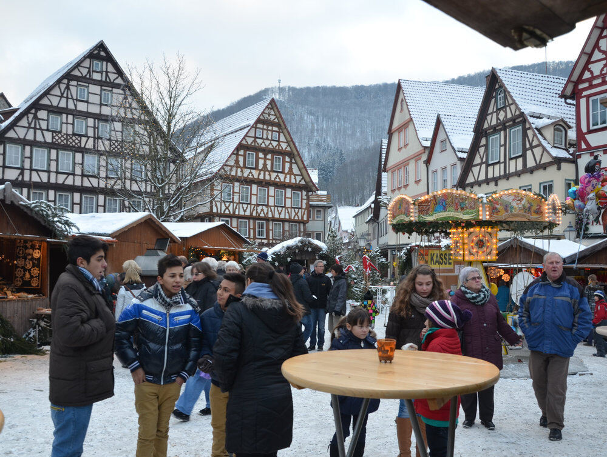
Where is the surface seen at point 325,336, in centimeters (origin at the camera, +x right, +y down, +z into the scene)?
(60, 290, 1412)

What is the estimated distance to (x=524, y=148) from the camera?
2369 cm

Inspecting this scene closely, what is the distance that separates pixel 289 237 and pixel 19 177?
18193 millimetres

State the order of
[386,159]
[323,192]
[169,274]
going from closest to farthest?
[169,274] < [386,159] < [323,192]

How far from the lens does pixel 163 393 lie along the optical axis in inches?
158

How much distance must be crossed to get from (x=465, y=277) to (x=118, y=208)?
3027 cm

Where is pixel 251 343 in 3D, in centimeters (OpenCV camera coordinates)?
(-33, 74, 338)

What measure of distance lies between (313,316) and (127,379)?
4206 mm

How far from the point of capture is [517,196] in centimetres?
1370

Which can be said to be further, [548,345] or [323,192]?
[323,192]

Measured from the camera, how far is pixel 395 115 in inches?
1479

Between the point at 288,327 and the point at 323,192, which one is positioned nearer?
the point at 288,327

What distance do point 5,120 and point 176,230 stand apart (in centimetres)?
1559

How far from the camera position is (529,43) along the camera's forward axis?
1.88 meters

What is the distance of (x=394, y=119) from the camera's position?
124ft

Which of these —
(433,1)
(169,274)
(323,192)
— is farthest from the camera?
(323,192)

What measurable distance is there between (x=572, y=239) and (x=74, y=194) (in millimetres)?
26286

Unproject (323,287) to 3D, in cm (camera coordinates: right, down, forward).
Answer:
(42, 126, 1120)

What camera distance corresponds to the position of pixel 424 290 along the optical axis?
4.90 metres

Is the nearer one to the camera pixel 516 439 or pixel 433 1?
pixel 433 1

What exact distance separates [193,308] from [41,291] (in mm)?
9922

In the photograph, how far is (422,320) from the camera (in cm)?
486

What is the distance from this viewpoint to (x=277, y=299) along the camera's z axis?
346cm
